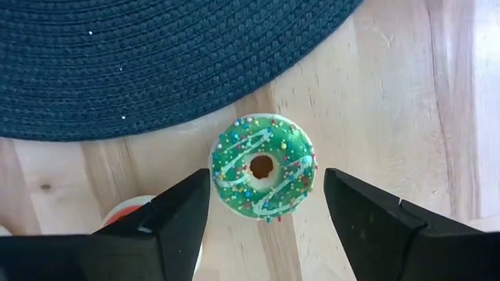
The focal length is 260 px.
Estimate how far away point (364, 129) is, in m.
0.127
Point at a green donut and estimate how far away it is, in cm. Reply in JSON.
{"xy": [262, 136], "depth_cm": 10.8}
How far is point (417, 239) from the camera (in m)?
0.060
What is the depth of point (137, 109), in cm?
12.2
